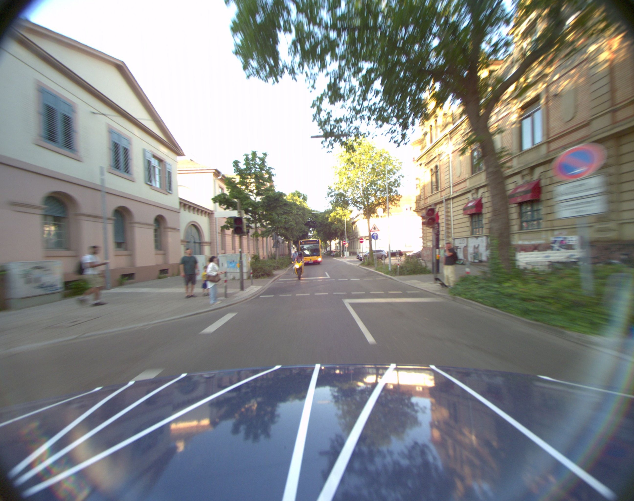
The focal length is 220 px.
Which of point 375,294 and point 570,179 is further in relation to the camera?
point 375,294

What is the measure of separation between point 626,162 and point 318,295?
11.5m

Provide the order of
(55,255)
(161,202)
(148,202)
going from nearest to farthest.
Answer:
(55,255), (148,202), (161,202)

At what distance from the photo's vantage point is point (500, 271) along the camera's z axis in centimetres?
564

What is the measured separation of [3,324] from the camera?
5.82 m

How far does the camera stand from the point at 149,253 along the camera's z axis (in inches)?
499

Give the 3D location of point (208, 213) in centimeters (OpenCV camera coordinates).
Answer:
(-1021, -363, 2076)

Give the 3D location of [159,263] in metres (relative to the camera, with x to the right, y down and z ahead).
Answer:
(-9.84, 0.63, 13.83)

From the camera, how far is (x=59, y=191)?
821 centimetres

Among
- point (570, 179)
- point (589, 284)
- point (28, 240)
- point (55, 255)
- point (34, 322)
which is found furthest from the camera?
point (55, 255)

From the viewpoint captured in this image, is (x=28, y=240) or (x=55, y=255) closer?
(x=28, y=240)

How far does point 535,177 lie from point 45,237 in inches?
816

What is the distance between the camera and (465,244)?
15.6 meters

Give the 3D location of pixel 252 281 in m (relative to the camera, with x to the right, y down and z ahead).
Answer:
(-3.36, 1.44, 11.32)

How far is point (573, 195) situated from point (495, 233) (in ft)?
5.79

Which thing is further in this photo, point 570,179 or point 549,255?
point 549,255

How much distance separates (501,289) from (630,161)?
7.21m

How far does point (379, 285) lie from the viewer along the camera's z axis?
10674mm

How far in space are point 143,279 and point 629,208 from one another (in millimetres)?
20605

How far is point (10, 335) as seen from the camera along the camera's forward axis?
5032mm

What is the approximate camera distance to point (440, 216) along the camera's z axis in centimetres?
1840

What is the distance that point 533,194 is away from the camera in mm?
10282

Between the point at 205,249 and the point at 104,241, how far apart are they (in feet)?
34.3
